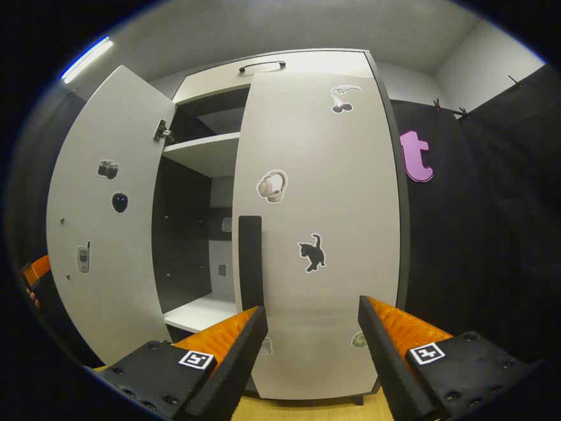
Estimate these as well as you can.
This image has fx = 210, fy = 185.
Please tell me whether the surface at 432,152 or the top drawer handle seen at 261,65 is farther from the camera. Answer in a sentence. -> The surface at 432,152 is further.
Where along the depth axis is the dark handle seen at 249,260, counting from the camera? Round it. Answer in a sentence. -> The dark handle seen at 249,260 sits about 26 cm away.
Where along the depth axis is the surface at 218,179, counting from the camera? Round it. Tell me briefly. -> Close to 69 cm.
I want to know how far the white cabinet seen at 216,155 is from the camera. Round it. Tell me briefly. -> Maybe 45 cm.
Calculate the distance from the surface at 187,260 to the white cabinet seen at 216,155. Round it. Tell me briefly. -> About 35 cm, straight-line.
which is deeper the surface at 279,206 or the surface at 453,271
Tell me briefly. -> Probably the surface at 453,271.
